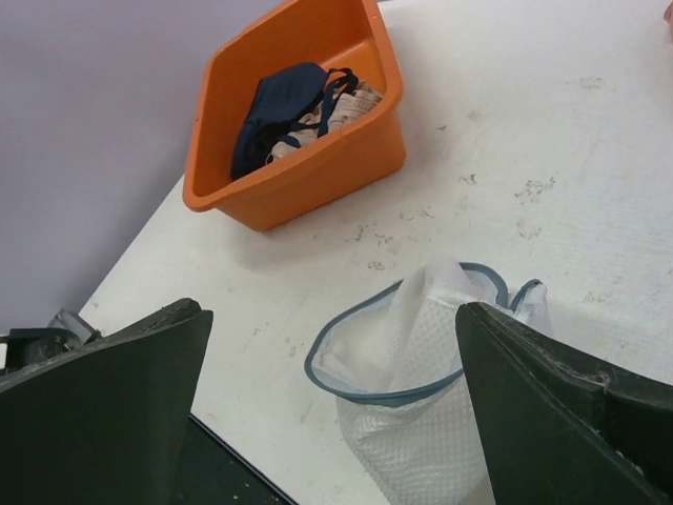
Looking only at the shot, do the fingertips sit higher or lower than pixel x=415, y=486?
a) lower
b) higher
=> b)
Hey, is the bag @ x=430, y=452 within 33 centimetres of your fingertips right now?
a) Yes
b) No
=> a)
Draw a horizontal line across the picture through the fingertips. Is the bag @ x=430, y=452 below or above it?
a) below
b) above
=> a)
